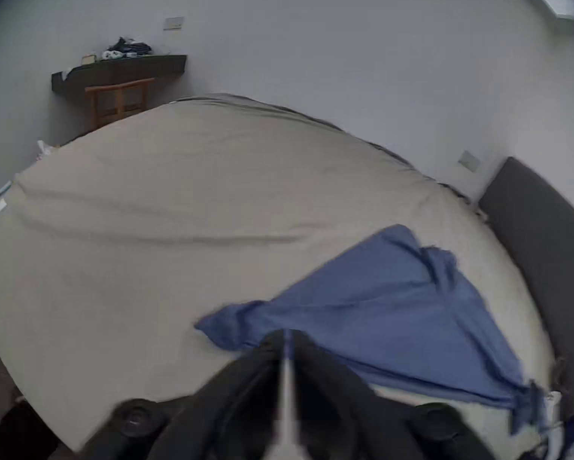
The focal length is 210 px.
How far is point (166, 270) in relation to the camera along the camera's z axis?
24.9cm

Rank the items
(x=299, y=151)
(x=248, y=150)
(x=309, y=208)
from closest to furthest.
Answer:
1. (x=309, y=208)
2. (x=248, y=150)
3. (x=299, y=151)

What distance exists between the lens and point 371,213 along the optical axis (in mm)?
518

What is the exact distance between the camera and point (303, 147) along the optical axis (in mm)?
734

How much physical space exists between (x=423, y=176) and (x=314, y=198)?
99.6 cm

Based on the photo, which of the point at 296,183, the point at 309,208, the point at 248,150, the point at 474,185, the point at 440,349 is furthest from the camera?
the point at 474,185

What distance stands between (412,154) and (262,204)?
1201 millimetres

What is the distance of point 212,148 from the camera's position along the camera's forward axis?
1.774 feet

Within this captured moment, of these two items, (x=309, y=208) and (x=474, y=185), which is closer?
(x=309, y=208)

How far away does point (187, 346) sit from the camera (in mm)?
191

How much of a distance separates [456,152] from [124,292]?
5.405ft

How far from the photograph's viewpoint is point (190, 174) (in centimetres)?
42.3

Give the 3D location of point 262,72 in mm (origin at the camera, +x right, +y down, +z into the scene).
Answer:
(-149, -949, 1059)

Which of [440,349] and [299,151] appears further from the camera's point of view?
[299,151]

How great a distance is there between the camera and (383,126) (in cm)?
110.5

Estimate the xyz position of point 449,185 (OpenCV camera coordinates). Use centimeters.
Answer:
(112.5, -32.2, 118.7)

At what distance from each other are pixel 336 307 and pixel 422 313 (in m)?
0.183

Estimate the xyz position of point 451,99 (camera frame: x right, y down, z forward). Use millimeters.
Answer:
(963, -788, 863)

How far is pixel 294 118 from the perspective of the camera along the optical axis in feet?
3.468

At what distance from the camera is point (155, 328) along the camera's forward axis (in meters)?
0.191

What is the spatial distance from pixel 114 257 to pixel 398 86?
4.618 ft

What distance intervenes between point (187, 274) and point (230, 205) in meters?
0.165

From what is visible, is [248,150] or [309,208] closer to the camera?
[309,208]
